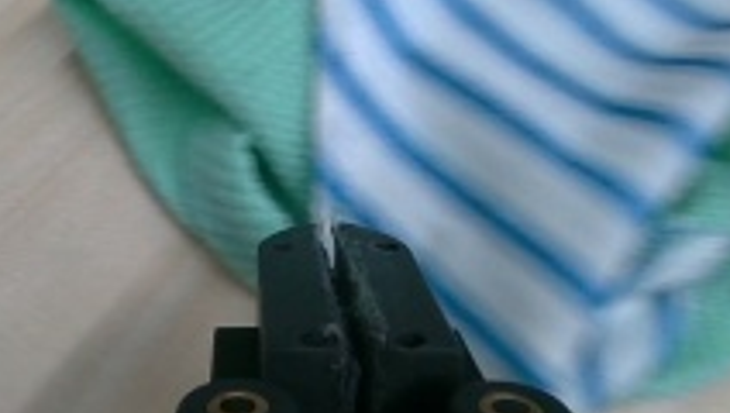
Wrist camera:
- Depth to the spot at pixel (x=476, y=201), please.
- The depth is 0.122 m.
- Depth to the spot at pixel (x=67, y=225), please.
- The depth is 0.132 m.
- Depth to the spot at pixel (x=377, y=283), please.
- The depth is 0.089 m.
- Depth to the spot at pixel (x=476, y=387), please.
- The depth is 0.077 m.
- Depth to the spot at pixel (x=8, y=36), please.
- The depth is 0.143 m.
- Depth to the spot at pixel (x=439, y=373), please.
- The depth is 0.078 m.
